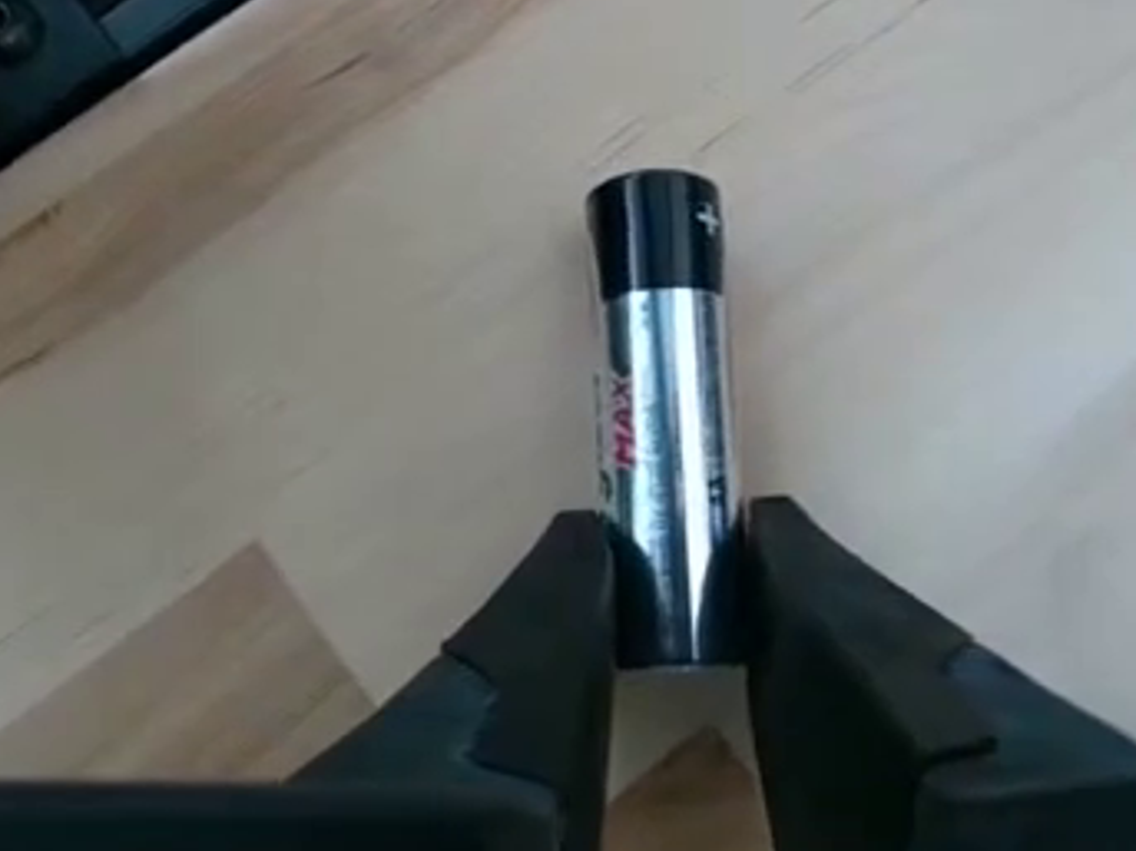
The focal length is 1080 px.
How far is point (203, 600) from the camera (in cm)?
9.6
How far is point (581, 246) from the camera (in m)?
0.101
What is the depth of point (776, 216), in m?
0.102
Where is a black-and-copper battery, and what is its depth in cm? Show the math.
Position in the image: (664, 412)
Opposite edges: (651, 172), (680, 668)
Apparent size = √((680 - 651)² + (668 - 172)²) = 497 px
Real size ≈ 4.4 cm
Distance = focal length × real size / apparent size = 1080 × 4.4 / 497 = 9.6 cm
